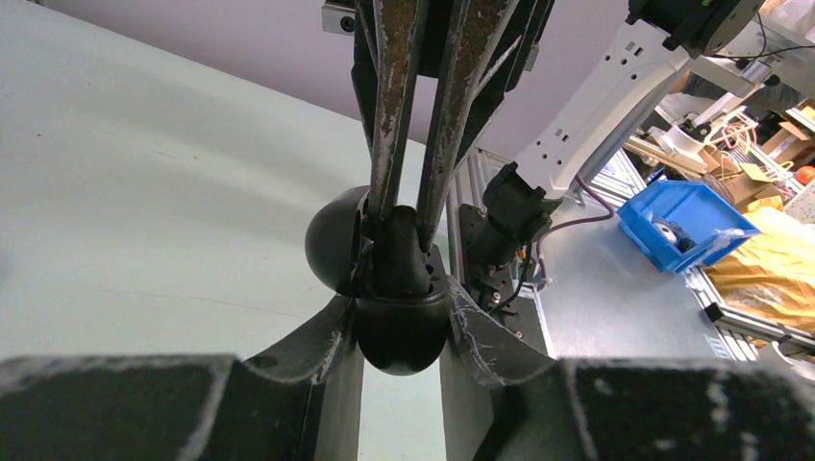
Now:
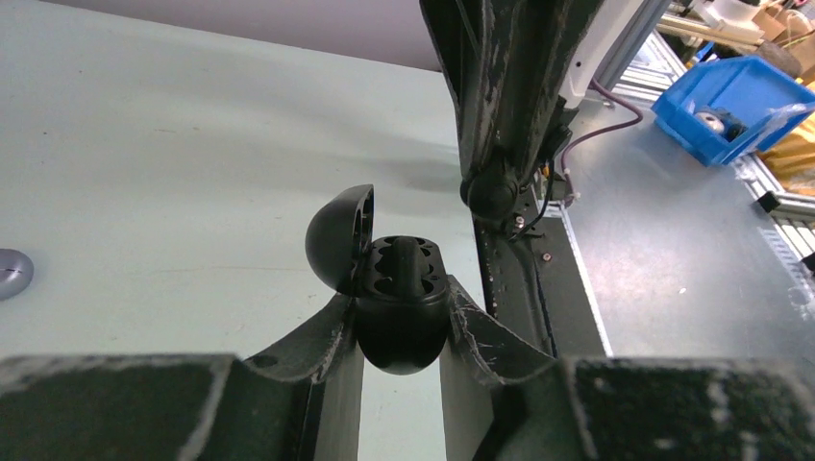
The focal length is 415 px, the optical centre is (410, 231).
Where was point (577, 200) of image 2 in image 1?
[549, 284]
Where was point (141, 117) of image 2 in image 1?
[143, 137]
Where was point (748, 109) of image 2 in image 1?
[696, 227]
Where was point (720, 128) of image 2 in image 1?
[673, 239]
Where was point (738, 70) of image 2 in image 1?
[689, 192]
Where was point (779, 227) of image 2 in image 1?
[722, 337]
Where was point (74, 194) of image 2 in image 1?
[57, 200]
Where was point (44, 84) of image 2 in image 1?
[50, 88]
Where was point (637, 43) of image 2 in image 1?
[608, 154]
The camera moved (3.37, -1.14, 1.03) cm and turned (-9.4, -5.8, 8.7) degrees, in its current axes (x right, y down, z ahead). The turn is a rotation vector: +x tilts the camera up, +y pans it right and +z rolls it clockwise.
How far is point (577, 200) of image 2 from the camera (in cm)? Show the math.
In image 1: (549, 284)
Lens distortion: small
Corrected for the turn = (549, 284) rotated by (9.4, 5.8, -8.7) degrees = (598, 191)
Disparity in x = 598 - 577 = 21 px
Pixels from centre = 598 - 410 = 188 px
Depth = (focal length · move right - pixels from centre · move ahead) / disparity = (415 · 3.37 - 188 · 1.03) / 21 = (1398.55 - 193.64) / 21 = 1204.91 / 21 = 57.4 cm
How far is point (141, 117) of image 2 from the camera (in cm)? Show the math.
In image 1: (143, 137)
Lens distortion: small
Corrected for the turn = (143, 137) rotated by (9.4, 5.8, -8.7) degrees = (173, 109)
Disparity in x = 173 - 141 = 32 px
Pixels from centre = 173 - 410 = -237 px
Depth = (focal length · move right - pixels from centre · move ahead) / disparity = (415 · 3.37 - (-237) · 1.03) / 32 = (1398.55 - (-244.11)) / 32 = 1642.66 / 32 = 51.3 cm
